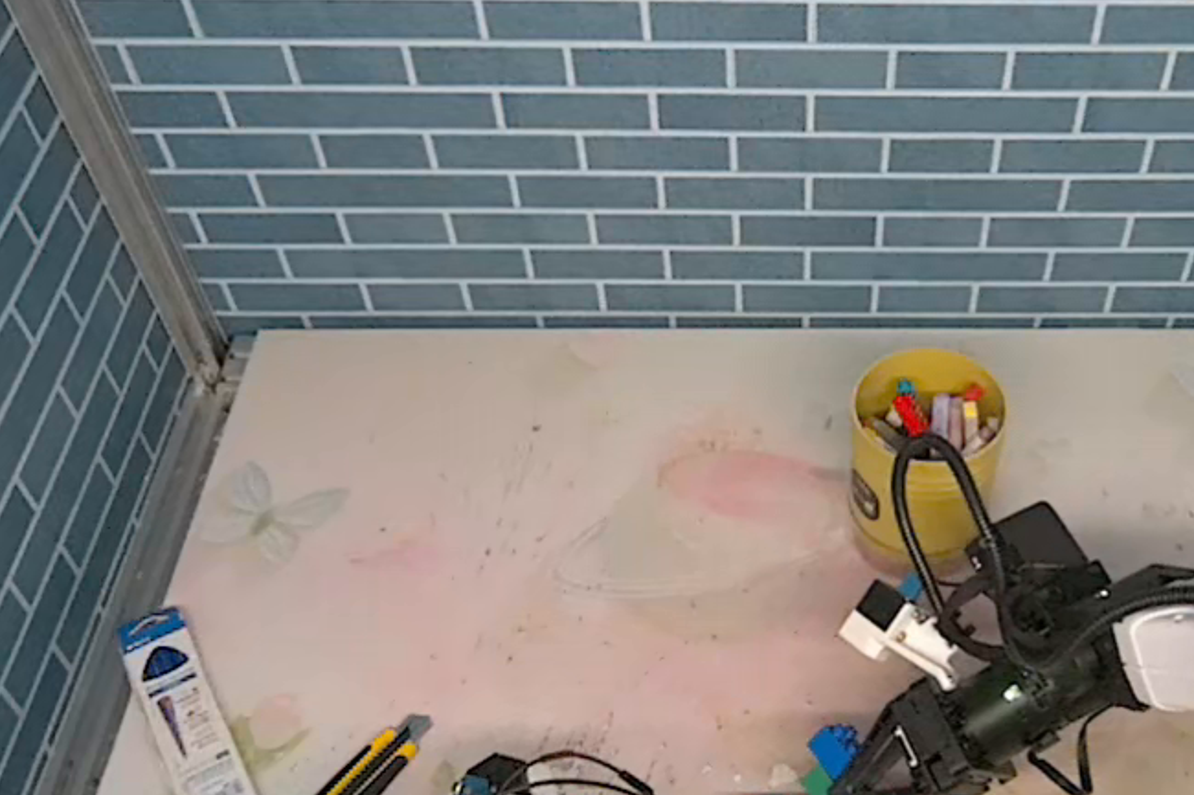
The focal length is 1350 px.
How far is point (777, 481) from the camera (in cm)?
113.5
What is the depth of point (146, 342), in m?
1.19
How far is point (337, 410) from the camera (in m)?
1.19
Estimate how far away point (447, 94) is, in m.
1.07
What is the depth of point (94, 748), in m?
1.00
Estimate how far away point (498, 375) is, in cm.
122.0
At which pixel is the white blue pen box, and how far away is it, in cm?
(199, 750), 95.9 cm
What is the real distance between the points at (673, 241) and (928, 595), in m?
0.45
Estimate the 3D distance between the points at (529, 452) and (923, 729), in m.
0.48
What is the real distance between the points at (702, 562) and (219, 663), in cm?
37.3
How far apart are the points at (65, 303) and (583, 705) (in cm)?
51.2
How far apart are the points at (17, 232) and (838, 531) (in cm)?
65.4
